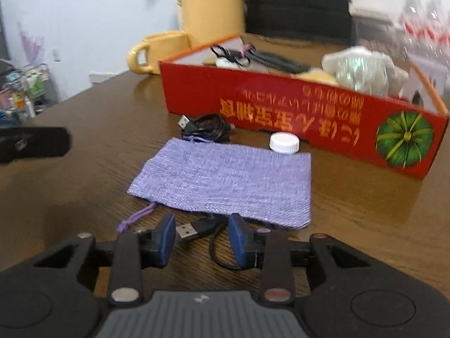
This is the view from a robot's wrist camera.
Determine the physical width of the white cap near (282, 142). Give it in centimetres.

The width of the white cap near (282, 142) is 3 centimetres.

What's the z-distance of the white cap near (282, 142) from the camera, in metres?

From the viewpoint of this photo, the white cap near (282, 142) is 0.24 metres away.

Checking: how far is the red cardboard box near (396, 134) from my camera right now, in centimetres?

Looking through the camera, the red cardboard box near (396, 134) is about 19 centimetres away.

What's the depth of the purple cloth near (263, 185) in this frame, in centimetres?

Looking through the camera, the purple cloth near (263, 185) is about 20 centimetres away.

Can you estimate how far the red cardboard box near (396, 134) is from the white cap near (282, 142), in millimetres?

Taking depth into account, the white cap near (282, 142) and the red cardboard box near (396, 134) are 113 millimetres apart.

